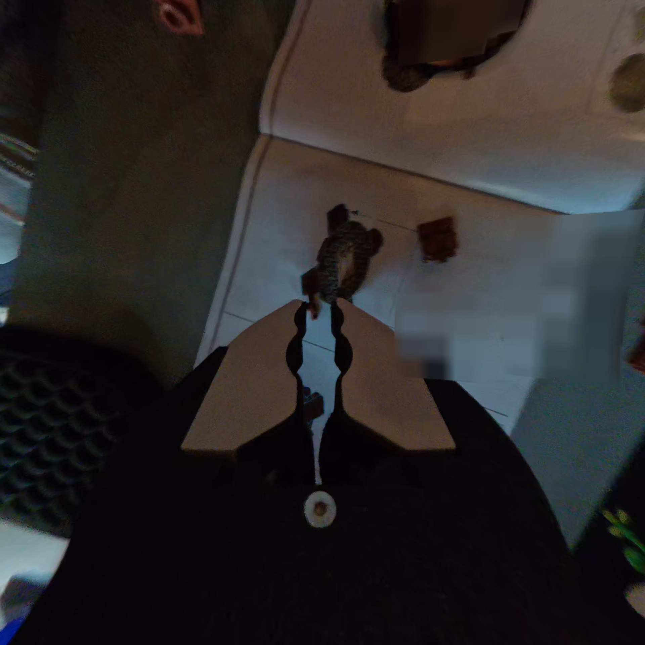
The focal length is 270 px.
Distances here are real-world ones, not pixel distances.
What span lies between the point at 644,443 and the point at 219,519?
18.8cm

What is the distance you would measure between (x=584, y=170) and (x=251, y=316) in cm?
17.4

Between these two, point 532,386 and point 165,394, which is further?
point 165,394

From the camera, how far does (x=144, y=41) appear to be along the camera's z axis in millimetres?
157

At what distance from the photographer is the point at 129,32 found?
0.158 metres

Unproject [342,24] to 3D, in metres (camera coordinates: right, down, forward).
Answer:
(0.010, -0.151, 0.138)

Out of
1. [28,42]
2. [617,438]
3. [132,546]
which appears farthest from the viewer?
[28,42]

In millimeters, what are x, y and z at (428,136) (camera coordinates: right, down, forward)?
(52, -92, 134)

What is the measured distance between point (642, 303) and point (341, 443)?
160 mm

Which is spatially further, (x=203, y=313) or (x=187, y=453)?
(x=203, y=313)

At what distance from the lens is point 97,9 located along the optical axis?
160mm

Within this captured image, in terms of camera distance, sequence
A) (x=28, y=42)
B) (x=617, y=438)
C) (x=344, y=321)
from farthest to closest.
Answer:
1. (x=28, y=42)
2. (x=617, y=438)
3. (x=344, y=321)

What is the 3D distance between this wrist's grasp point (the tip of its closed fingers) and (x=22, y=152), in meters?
0.222

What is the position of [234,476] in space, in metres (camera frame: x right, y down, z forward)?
(-0.019, 0.033, 0.058)

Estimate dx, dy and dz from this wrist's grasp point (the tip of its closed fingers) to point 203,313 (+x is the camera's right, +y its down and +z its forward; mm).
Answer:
(-71, 5, 22)

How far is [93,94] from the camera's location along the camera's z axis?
165 millimetres

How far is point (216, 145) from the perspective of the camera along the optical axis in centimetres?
15.5

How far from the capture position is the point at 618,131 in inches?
4.59

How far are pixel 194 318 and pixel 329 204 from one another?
105mm

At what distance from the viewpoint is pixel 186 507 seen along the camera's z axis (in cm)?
4.9

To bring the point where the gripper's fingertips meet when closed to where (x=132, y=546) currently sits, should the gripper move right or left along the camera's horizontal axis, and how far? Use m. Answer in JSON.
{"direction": "left", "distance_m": 0.030}

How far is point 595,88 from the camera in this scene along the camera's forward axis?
121 millimetres

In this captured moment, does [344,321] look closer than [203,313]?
Yes

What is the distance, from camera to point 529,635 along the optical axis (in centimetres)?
3.7

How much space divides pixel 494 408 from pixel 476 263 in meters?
0.076

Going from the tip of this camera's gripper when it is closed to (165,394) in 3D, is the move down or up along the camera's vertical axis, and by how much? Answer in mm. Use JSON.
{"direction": "down", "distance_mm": 57}

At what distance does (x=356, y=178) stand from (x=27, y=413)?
24.5cm
